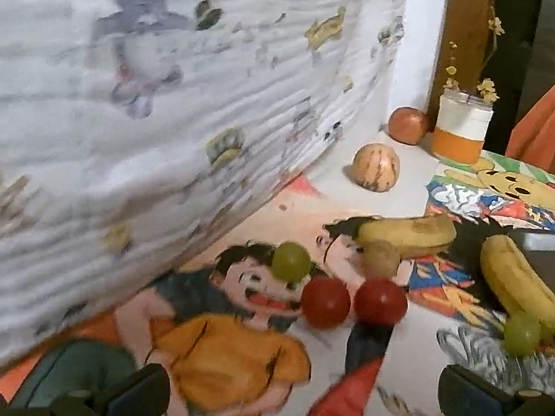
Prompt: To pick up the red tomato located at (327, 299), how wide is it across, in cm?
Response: About 2.9cm.

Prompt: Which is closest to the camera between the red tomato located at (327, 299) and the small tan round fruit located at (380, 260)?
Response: The red tomato.

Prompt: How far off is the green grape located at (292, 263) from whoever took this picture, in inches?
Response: About 10.7in.

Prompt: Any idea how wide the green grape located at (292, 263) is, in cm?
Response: About 2.6cm.

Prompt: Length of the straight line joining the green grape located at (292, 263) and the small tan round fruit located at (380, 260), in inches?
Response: About 2.4in.

